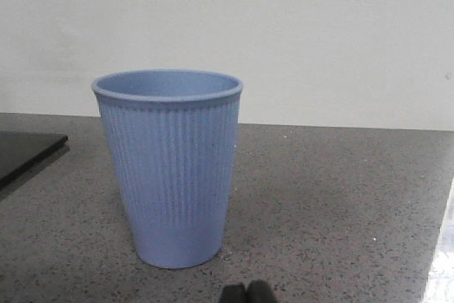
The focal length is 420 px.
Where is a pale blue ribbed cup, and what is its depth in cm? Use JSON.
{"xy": [169, 119], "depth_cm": 20.9}
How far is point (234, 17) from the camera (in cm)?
51.2
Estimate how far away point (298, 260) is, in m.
0.274
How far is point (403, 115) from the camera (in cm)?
54.6
